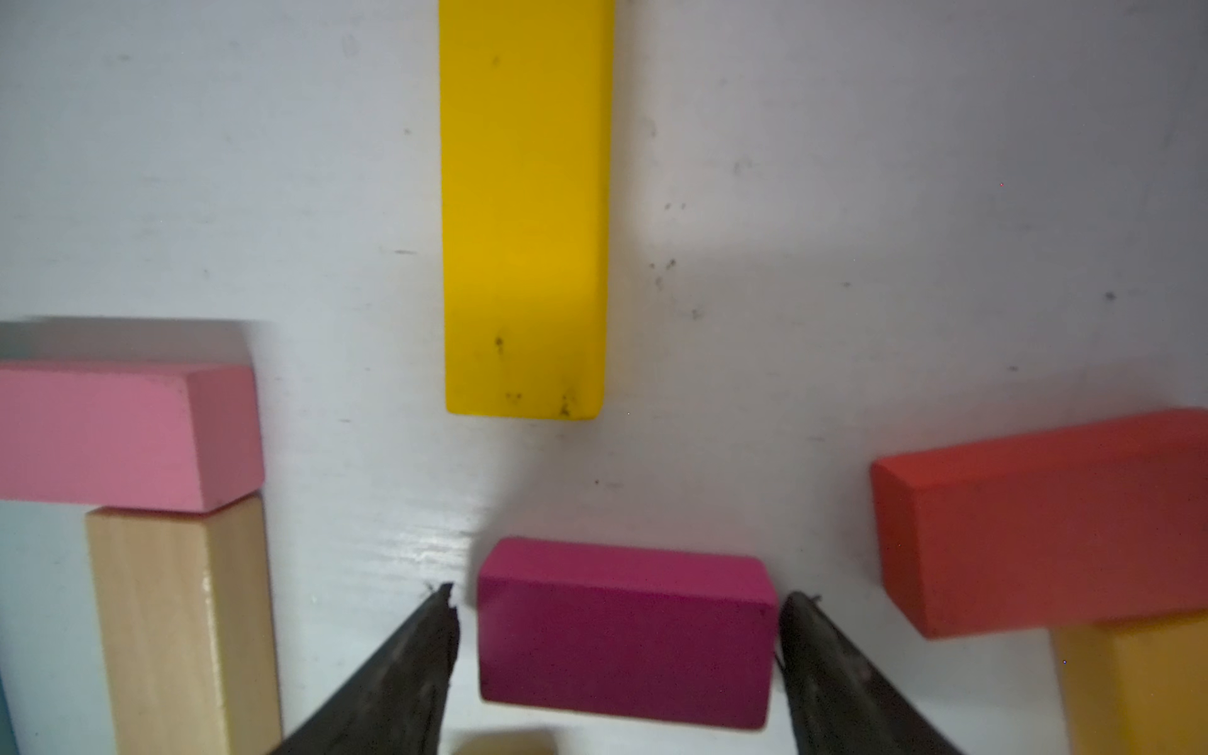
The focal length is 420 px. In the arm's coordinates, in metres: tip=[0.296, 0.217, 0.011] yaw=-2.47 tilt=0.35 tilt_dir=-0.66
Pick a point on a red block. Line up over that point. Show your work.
Red block: pixel (1042, 528)
Where the gripper would land: (626, 621)
Error right in the image ≈ 0.074 m
Error up in the image ≈ 0.028 m
Image right, in the arm's axes = (cos(yaw), sin(yaw)) = (cos(-2.47), sin(-2.47)) = (-0.783, -0.622)
Image up, in the arm's axes = (-sin(yaw), cos(yaw)) = (0.622, -0.783)
Move = error right × image right + error up × image up = 0.074 × (-0.783, -0.622) + 0.028 × (0.622, -0.783) = (-0.041, -0.068) m
New position = tip + move = (0.296, 0.217) + (-0.041, -0.068) = (0.255, 0.149) m
Length of the move = √((-0.041)² + (-0.068)²) = 0.079 m
Already lined up (within 0.02 m)? 0.079 ≥ 0.02, so no
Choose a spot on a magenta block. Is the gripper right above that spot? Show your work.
Magenta block: pixel (639, 633)
Where the gripper would land: (626, 621)
Error right in the image ≈ 0.003 m
Error up in the image ≈ 0.004 m
Image right, in the arm's axes = (cos(yaw), sin(yaw)) = (cos(-2.47), sin(-2.47)) = (-0.783, -0.622)
Image up, in the arm's axes = (-sin(yaw), cos(yaw)) = (0.622, -0.783)
Move = error right × image right + error up × image up = 0.003 × (-0.783, -0.622) + 0.004 × (0.622, -0.783) = (0.000, -0.005) m
New position = tip + move = (0.296, 0.217) + (0.000, -0.005) = (0.296, 0.212) m
Length of the move = √(0.000² + (-0.005)²) = 0.005 m
Lined up (within 0.02 m)? 0.005 < 0.02, so yes
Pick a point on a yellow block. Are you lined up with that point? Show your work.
Yellow block: pixel (526, 53)
Where the gripper would land: (626, 621)
Error right in the image ≈ -0.018 m
Error up in the image ≈ 0.105 m
Image right, in the arm's axes = (cos(yaw), sin(yaw)) = (cos(-2.47), sin(-2.47)) = (-0.783, -0.622)
Image up, in the arm's axes = (-sin(yaw), cos(yaw)) = (0.622, -0.783)
Move = error right × image right + error up × image up = -0.018 × (-0.783, -0.622) + 0.105 × (0.622, -0.783) = (0.079, -0.071) m
New position = tip + move = (0.296, 0.217) + (0.079, -0.071) = (0.375, 0.146) m
Length of the move = √(0.079² + (-0.071)²) = 0.106 m
Lined up (within 0.02 m)? 0.106 ≥ 0.02, so no
